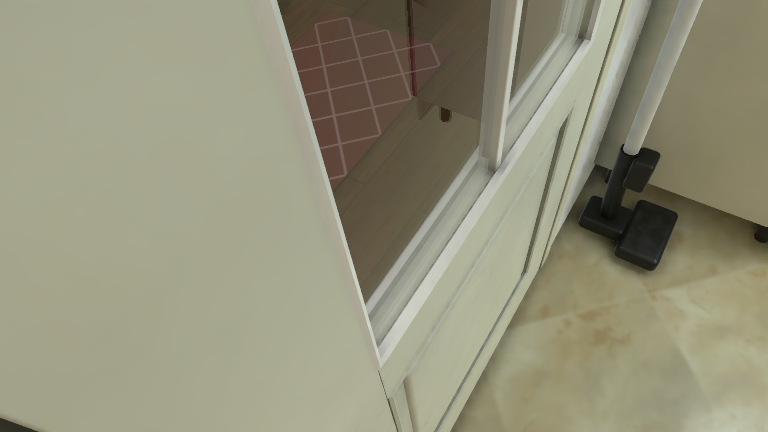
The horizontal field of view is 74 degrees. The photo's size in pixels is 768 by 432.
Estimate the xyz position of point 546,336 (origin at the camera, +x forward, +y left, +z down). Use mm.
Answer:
(1272, -404, 300)

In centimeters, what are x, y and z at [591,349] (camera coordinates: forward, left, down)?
(124.3, -50.4, 32.4)

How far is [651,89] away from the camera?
1051mm

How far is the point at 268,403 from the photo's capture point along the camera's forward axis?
0.28 metres

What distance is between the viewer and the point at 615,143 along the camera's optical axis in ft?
4.43

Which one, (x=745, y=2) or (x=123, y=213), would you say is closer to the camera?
(x=123, y=213)

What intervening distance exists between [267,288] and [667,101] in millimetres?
1218

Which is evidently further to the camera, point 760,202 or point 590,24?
point 760,202

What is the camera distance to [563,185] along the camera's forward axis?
1.06m

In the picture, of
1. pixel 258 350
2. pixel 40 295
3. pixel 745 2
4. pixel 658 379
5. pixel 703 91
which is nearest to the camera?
pixel 40 295

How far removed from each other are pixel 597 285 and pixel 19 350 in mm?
1375

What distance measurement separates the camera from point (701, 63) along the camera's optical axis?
1073 mm

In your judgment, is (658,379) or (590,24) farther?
(658,379)

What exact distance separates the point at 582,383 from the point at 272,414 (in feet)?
3.56

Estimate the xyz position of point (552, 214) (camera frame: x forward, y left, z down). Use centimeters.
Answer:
(110.8, -36.5, -0.3)

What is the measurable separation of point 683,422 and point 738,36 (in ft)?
2.68

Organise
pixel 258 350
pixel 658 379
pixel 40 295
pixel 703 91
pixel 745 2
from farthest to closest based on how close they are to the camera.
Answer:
pixel 658 379 > pixel 703 91 > pixel 745 2 > pixel 258 350 > pixel 40 295

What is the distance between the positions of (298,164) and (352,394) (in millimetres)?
257

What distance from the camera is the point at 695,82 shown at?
43.69 inches

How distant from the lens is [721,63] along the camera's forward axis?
1050 mm

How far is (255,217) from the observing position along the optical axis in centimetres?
20.3

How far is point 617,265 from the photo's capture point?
1.36 m

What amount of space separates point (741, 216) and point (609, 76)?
2.066 ft
